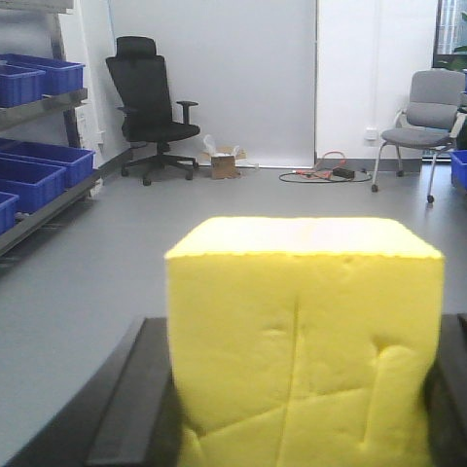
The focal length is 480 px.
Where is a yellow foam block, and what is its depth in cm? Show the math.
Location: (306, 322)
Edge pixels: (169, 341), (438, 341)
Size in pixels = 438 − 169 = 269 px
Real size ≈ 4.8 cm
Depth = focal length × real size ÷ size in pixels = 480 × 4.8 ÷ 269 = 8.6 cm
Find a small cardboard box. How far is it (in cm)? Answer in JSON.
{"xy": [222, 165], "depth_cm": 382.0}
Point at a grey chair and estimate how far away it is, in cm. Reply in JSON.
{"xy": [418, 111], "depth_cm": 365.0}
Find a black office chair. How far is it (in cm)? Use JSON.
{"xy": [151, 102], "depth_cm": 379.8}
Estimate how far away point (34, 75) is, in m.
2.476
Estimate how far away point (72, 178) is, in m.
2.876
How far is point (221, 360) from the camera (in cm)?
8.4
